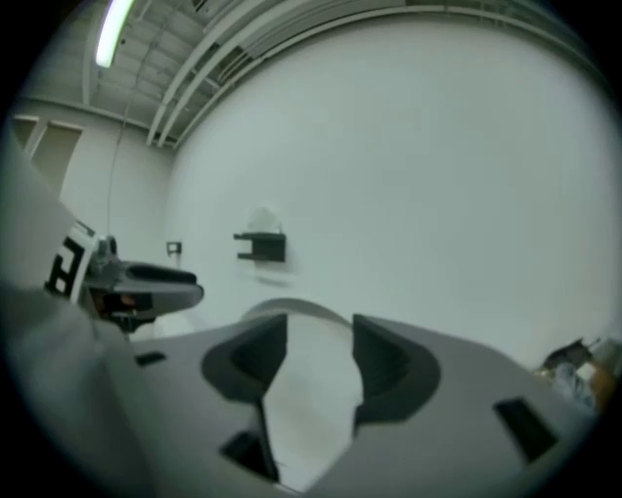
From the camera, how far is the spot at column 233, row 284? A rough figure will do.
649 mm
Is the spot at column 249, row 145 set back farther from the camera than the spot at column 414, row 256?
Yes
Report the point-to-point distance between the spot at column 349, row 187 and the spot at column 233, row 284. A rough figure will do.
644 mm
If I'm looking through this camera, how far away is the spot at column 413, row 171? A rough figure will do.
317 mm
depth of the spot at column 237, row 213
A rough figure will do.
637 mm
